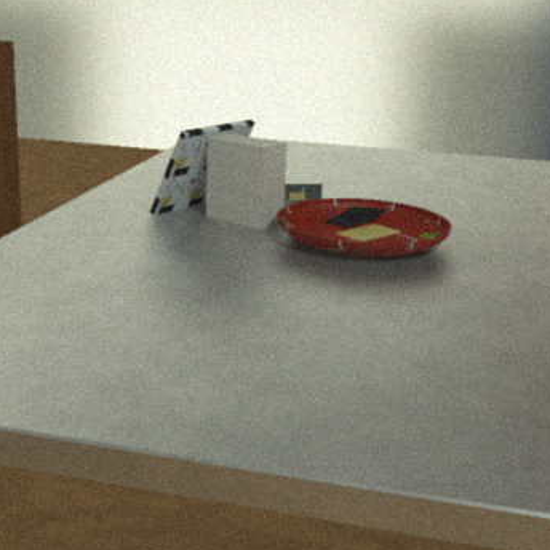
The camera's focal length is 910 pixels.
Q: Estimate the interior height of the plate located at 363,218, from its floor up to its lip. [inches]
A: 0.8
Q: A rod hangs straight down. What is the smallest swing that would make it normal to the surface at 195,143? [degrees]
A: 65
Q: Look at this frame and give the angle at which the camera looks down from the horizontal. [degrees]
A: 18
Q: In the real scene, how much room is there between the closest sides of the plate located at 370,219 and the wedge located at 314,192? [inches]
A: 3.5
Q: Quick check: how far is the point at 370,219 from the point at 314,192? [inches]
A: 5.0
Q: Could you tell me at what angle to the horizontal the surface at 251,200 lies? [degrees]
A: 90
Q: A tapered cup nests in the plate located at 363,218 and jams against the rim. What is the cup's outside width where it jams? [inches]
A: 7.7
